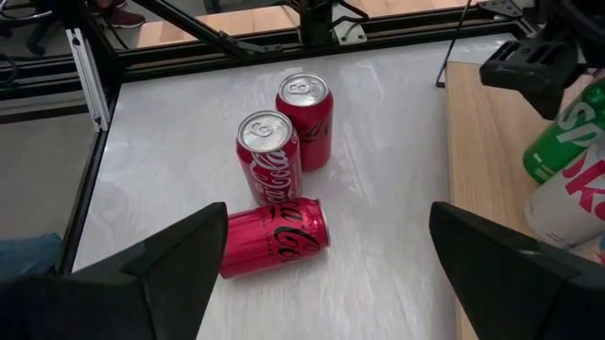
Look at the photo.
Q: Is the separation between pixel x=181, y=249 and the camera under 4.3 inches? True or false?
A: True
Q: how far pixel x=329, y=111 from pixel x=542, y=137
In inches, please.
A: Roughly 8.6 inches
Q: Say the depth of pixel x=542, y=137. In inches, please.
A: Roughly 12.2 inches
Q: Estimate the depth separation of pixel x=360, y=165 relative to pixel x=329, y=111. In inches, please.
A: Roughly 3.4 inches
